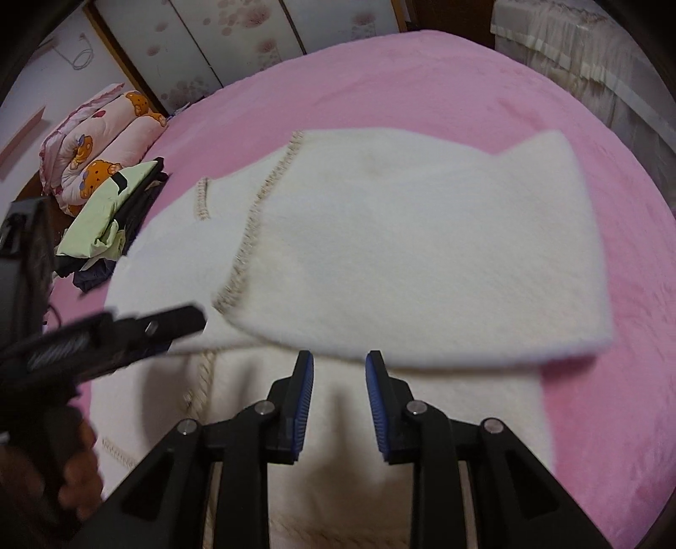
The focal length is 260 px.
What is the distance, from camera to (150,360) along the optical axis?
222 millimetres

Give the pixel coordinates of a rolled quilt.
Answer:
(97, 139)

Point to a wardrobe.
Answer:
(237, 38)

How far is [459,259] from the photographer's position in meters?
0.166

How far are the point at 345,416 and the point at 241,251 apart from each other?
0.174 metres

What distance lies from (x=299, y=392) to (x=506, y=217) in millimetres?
194

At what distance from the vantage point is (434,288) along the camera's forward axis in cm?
16.3

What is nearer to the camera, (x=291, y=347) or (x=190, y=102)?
(x=291, y=347)

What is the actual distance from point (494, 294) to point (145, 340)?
0.215m

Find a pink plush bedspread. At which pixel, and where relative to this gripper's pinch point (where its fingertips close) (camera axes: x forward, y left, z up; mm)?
[444,97], offset (169, -168, 336)

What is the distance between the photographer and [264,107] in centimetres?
50.8

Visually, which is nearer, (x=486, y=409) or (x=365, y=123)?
(x=486, y=409)

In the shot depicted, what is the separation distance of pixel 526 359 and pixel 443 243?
0.331ft

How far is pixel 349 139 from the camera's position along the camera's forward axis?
0.905 feet

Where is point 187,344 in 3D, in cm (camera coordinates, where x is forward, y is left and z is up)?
(20.5, 13.5, -5.1)

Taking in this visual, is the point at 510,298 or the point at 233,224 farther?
the point at 233,224

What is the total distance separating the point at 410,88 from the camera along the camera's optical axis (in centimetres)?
34.0

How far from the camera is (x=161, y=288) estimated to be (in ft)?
0.832

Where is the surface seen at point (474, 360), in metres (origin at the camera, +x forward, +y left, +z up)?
(0.137, -0.083, -0.044)

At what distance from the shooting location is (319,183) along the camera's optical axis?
0.254 metres
